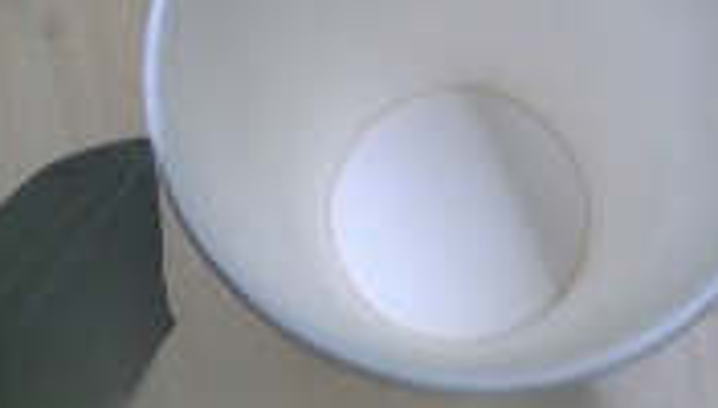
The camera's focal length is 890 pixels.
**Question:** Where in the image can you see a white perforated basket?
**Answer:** Not in view.

